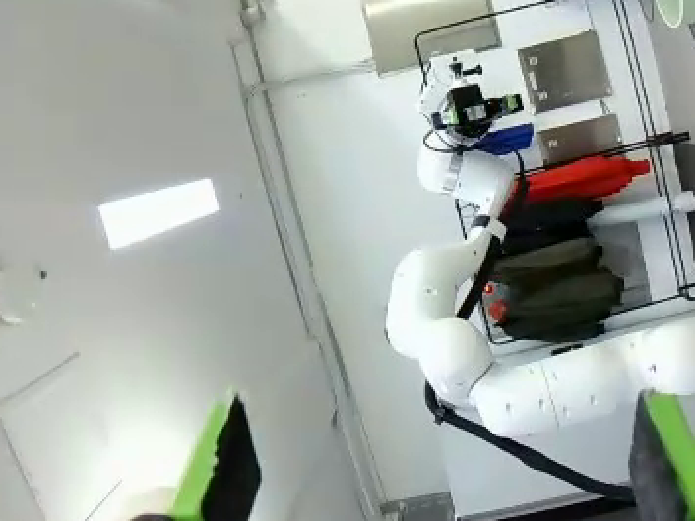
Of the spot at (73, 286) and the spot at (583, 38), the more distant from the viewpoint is the spot at (583, 38).
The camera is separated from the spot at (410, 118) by 431 cm.
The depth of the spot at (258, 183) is 414 cm.
